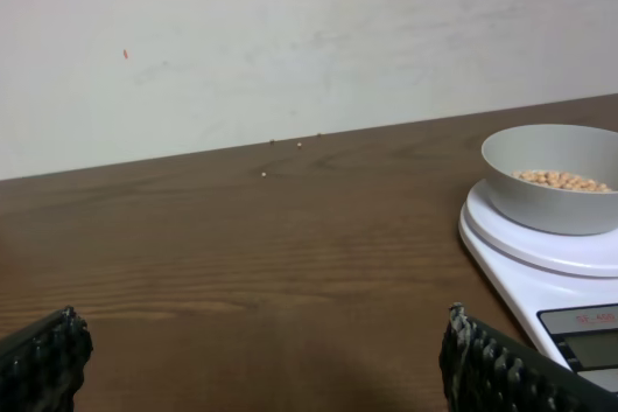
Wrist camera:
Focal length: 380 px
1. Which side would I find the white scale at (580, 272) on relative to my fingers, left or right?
right
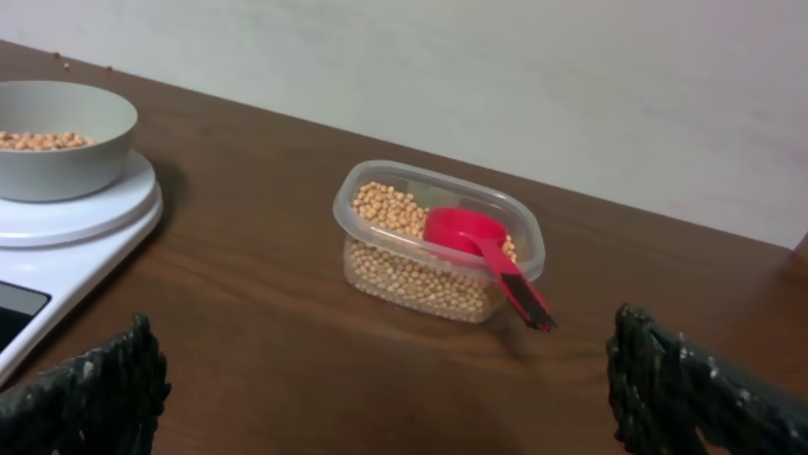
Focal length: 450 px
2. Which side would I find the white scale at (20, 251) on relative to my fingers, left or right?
left
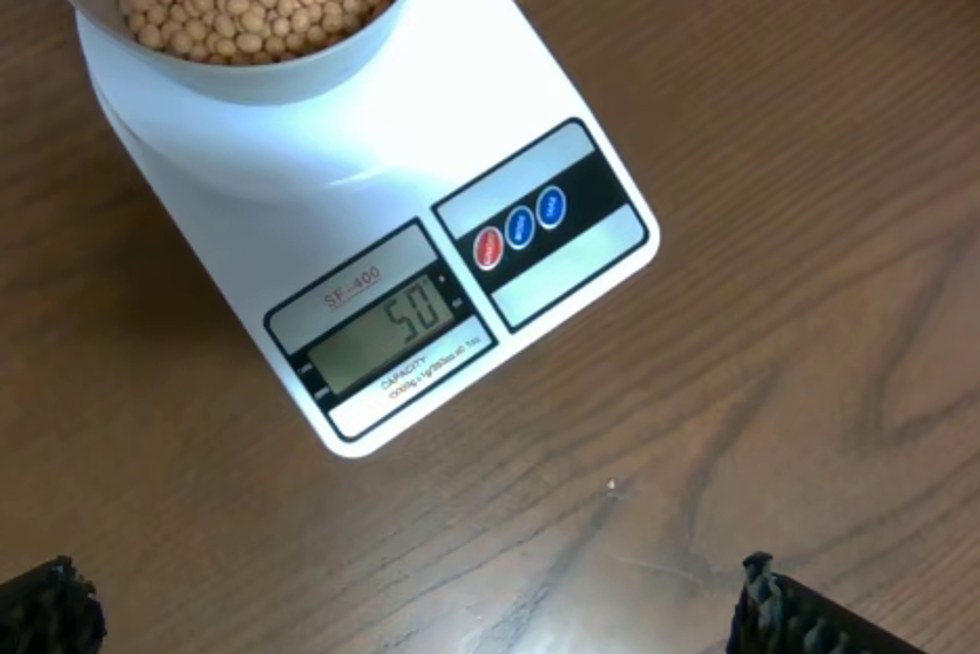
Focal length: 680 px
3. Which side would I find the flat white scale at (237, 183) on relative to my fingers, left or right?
left
